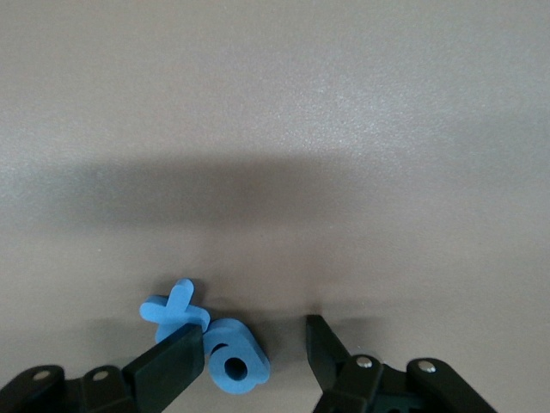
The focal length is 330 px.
> I'd like the distance from the camera to the point at (183, 56). No need to be exact.
Roughly 134 mm from the viewpoint.
> Estimate how far from the lens the point at (535, 144) is. No need to be exact.
Estimated at 136 mm.
> At what distance from the camera does the point at (277, 307) appear? No need to be exact.
About 148 mm.
